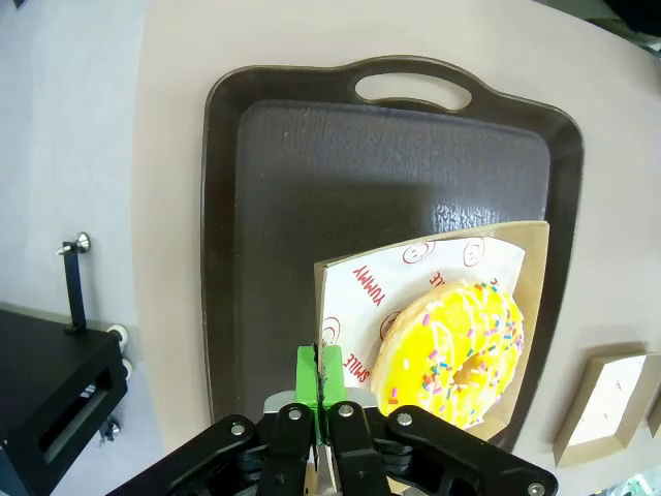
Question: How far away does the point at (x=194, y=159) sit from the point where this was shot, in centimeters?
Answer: Around 26.4 cm

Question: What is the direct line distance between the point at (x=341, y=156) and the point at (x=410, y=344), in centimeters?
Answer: Around 15.6 cm

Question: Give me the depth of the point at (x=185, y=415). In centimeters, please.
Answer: Around 31.5 cm

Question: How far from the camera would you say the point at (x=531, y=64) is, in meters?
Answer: Around 0.252 m

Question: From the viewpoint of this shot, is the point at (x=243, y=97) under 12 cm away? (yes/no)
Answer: No

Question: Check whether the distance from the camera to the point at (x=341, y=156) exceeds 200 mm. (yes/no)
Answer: Yes

